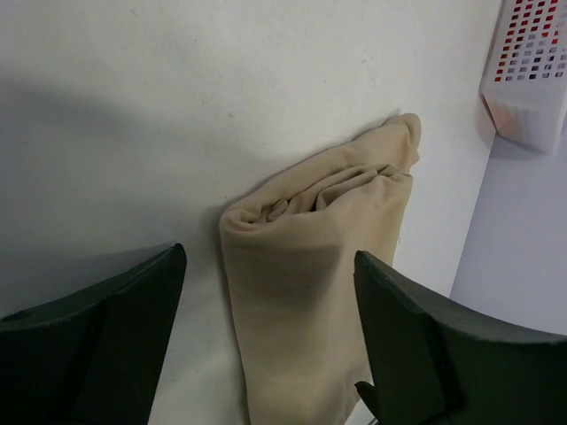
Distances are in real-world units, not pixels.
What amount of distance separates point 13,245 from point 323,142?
0.171 metres

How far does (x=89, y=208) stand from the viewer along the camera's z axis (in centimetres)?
12.2

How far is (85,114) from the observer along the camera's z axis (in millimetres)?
114

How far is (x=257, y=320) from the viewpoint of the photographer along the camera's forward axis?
0.170m

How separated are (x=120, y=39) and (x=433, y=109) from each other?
33.7 cm

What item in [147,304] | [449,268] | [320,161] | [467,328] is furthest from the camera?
[449,268]

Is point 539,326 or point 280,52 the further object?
point 539,326

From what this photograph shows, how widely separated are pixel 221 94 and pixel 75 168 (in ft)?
0.225

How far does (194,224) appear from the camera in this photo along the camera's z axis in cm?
16.0

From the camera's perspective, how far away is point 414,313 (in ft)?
0.267

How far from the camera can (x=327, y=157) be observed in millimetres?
212

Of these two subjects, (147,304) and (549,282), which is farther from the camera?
(549,282)

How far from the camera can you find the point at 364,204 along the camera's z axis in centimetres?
18.2

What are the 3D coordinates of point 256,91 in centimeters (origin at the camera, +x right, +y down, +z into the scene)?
(-1.3, -6.0, 17.0)

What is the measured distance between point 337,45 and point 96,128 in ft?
0.507

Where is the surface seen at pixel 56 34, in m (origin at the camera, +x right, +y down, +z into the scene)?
(-0.068, -0.054, 0.103)

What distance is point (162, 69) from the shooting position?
0.429ft

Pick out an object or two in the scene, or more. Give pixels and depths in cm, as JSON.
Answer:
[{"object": "tan t-shirt", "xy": [310, 293], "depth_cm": 16.5}]
